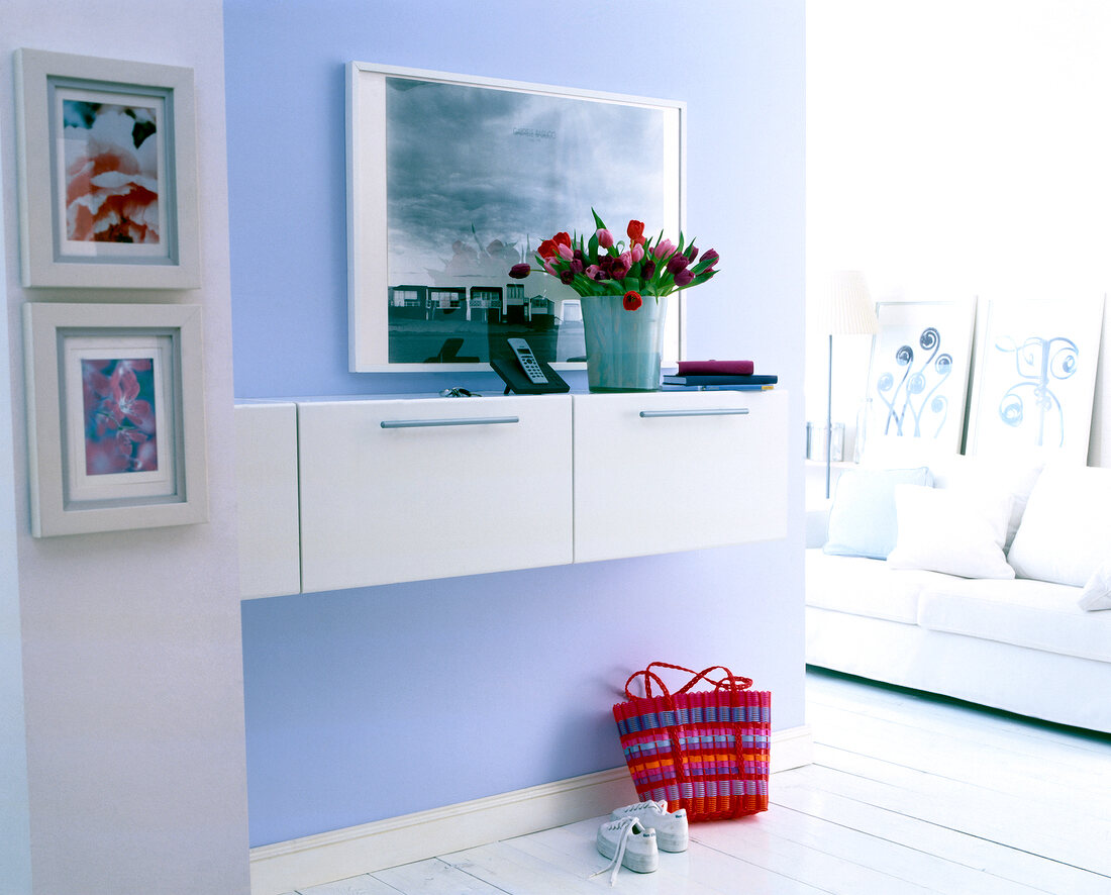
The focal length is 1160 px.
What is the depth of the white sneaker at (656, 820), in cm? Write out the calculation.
Edges: (616, 808), (685, 850)
True span parallel to the image plane ≈ 18.1 cm
Span in pixels = √((685 - 616)² + (850 - 808)²) = 81 px
Distance from the camera = focal length · true span / span in pixels = 1160 · 18.1 / 81 = 259.2 cm
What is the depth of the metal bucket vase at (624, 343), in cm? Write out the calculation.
Edges: (620, 296), (620, 392)
True span parallel to the image plane ≈ 20.9 cm
Span in pixels = 392 - 296 = 96 px
Distance from the camera = focal length · true span / span in pixels = 1160 · 20.9 / 96 = 252.5 cm
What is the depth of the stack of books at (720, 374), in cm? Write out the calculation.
Edges: (664, 376), (777, 375)
True span parallel to the image plane ≈ 25.6 cm
Span in pixels = √((777 - 664)² + (376 - 375)²) = 113 px
Distance from the camera = focal length · true span / span in pixels = 1160 · 25.6 / 113 = 262.8 cm
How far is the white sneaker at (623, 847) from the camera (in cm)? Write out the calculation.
Edges: (623, 818), (643, 873)
True span parallel to the image plane ≈ 12.7 cm
Span in pixels = √((643 - 623)² + (873 - 818)²) = 59 px
Distance from the camera = focal length · true span / span in pixels = 1160 · 12.7 / 59 = 249.7 cm
